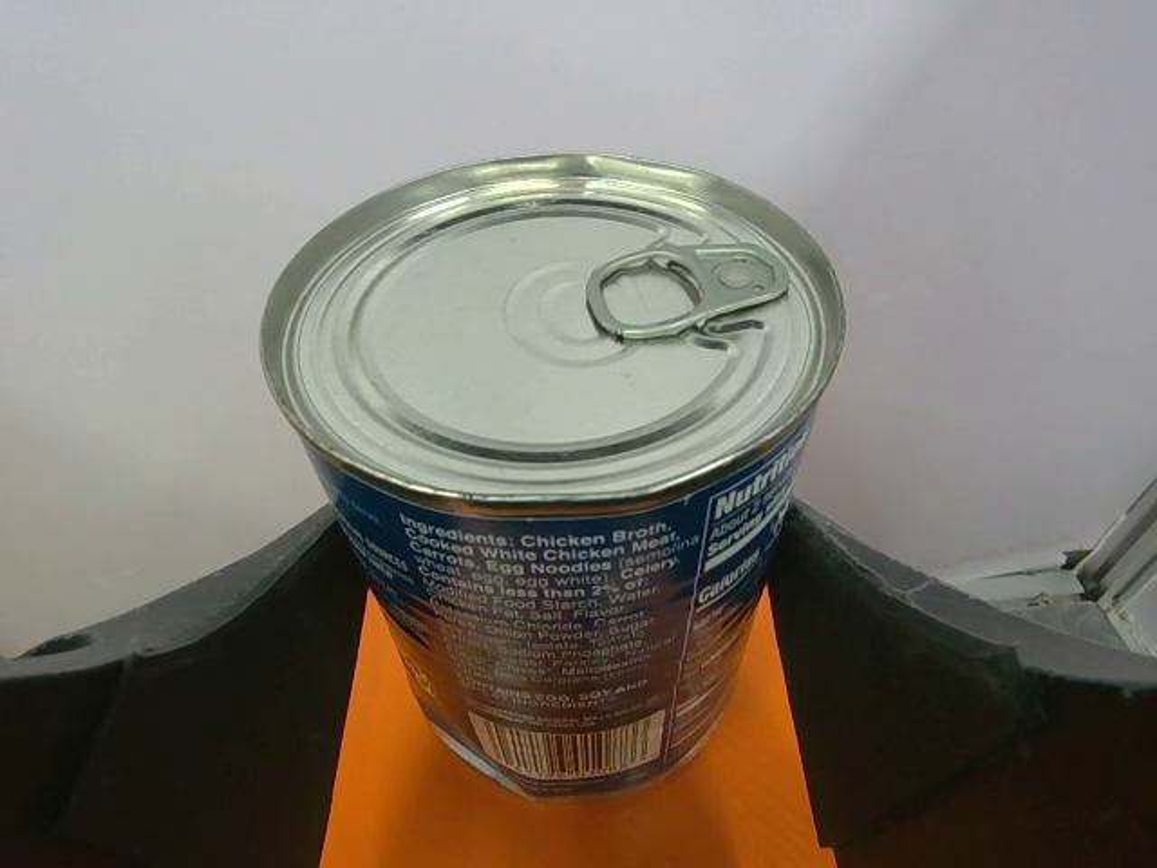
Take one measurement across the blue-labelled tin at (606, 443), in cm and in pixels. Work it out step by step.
Real size ≈ 7.7 cm
Edges: (361, 559), (841, 334)
Apparent size = √((841 − 361)² + (559 − 334)²) = 530 px
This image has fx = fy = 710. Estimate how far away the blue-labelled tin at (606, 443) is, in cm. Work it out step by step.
Depth = focal length × real size / apparent size = 710 × 7.7 / 530 = 10.3 cm
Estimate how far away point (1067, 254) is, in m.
0.341
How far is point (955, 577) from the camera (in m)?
0.573
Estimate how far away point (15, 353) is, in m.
0.332
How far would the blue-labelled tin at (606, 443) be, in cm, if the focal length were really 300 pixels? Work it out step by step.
Depth = focal length × real size / apparent size = 300 × 7.7 / 530 = 4.4 cm
